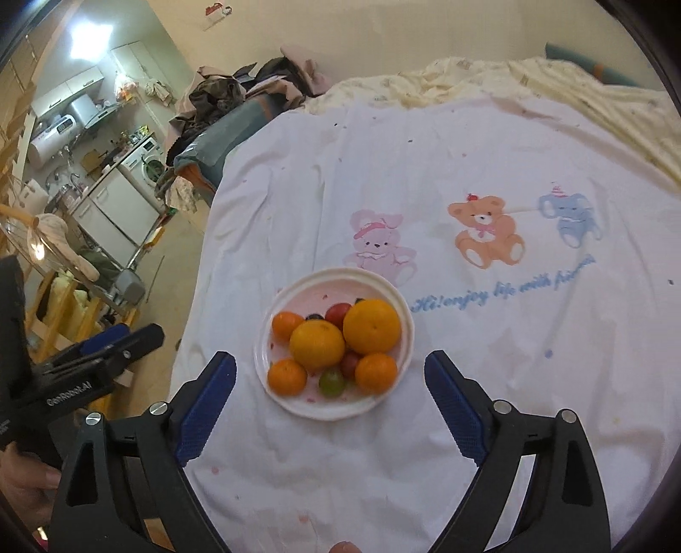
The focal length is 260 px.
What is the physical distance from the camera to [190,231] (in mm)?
1786

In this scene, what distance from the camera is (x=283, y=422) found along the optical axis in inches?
10.69

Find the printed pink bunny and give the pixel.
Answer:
(377, 245)

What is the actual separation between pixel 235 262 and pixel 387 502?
1.402 feet

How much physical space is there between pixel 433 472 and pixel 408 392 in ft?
0.306

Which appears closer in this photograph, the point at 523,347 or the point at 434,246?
the point at 523,347

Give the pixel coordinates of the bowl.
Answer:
[404,306]

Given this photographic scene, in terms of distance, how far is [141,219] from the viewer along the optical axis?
2.087 metres

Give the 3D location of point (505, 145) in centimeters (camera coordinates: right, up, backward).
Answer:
(36.5, 28.6, -39.8)

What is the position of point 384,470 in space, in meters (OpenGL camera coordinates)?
(0.054, -0.187, -0.210)

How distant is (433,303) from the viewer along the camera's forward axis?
0.990 ft

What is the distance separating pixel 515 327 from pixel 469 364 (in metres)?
0.072

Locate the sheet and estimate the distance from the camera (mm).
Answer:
(468,141), 445 mm

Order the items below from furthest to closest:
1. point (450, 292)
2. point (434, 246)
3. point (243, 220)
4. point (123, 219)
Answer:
point (123, 219) → point (243, 220) → point (434, 246) → point (450, 292)

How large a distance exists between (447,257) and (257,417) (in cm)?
31.8

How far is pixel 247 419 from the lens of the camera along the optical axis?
283 millimetres

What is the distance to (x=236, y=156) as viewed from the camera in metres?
0.561

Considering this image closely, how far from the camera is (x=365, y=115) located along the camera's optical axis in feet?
2.037

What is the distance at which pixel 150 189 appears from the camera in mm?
2125

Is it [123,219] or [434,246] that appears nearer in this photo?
[434,246]
